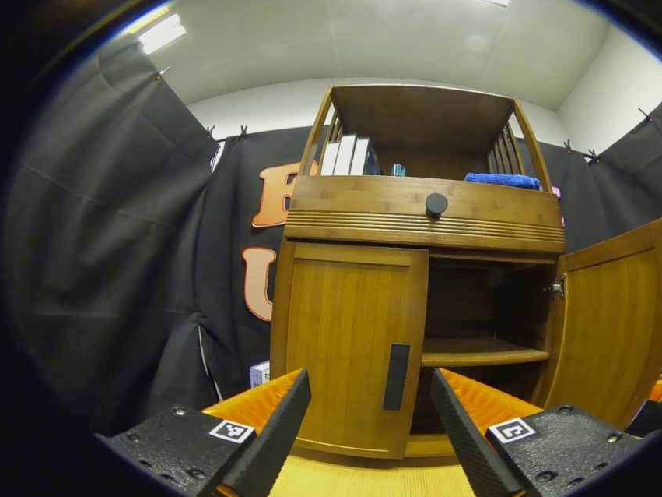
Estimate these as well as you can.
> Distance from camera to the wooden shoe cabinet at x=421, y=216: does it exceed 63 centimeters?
No
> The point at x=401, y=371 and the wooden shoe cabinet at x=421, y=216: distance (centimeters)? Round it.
30 centimeters
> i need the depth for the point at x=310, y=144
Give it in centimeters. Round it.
56 centimeters
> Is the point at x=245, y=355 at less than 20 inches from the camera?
No
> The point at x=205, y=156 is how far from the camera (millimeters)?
1119 millimeters
